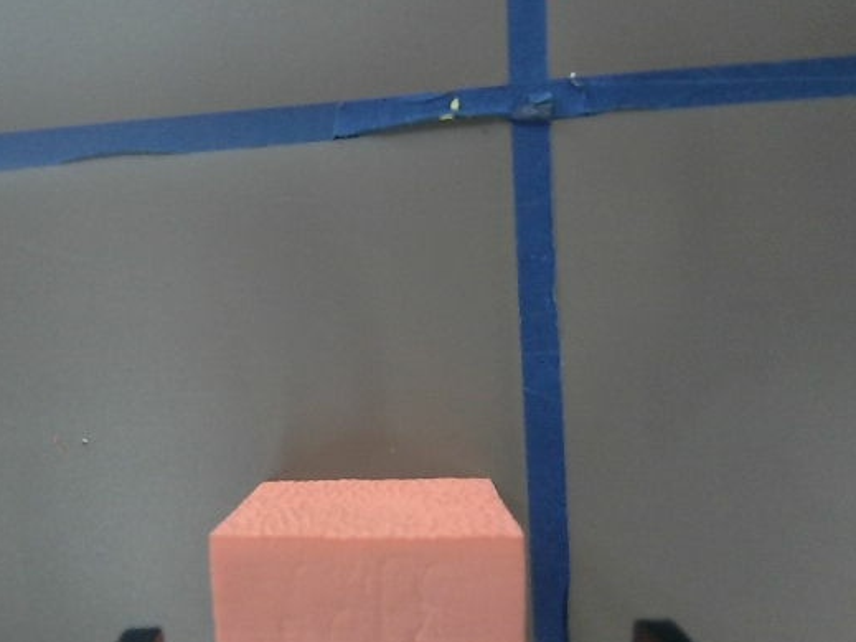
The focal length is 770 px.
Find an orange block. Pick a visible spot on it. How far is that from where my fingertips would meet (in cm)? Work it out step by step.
Where the fingertips would meet: pixel (393, 641), depth ≈ 16.0 cm
Orange block: pixel (371, 598), depth ≈ 14.1 cm
Forward = object depth − fingertip depth = 14.1 − 16.0 = -1.9 cm
Right of the fingertips ≈ -0.5 cm
Down from the fingertips ≈ -1.5 cm
Distance = √(forward² + right² + down²) = √((-1.9)² + (-0.5)² + (-1.5)²) = 2.5 cm
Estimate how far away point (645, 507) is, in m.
0.195
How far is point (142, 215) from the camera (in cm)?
20.2
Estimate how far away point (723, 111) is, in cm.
19.0
